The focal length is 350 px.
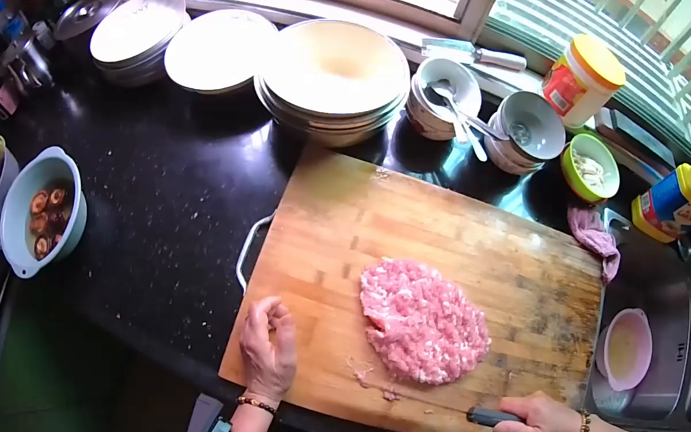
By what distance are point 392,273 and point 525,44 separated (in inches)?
18.42

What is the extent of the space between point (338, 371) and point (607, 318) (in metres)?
0.70

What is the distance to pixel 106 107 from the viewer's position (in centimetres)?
57.7

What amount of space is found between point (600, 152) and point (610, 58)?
17.5cm

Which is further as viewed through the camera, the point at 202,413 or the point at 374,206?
the point at 374,206

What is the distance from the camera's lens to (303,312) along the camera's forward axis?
441mm

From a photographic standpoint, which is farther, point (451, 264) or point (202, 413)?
point (451, 264)

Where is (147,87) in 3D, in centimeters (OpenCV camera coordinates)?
(-40.7, -26.6, 60.6)

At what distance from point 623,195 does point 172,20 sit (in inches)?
37.55

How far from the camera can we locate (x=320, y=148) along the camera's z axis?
0.52 metres

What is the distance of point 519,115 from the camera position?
488 mm

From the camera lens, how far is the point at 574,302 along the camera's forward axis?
471 millimetres

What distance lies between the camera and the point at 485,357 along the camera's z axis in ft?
1.43

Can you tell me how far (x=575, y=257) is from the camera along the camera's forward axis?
19.70 inches

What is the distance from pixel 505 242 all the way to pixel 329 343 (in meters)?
0.30

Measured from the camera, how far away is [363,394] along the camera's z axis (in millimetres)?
410

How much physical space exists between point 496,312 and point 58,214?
2.301ft

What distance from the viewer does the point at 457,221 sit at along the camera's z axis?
0.50 metres

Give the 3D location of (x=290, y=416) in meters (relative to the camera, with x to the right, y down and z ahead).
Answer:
(-0.073, 0.261, 0.402)

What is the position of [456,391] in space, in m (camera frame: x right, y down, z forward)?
(0.150, 0.237, 0.418)
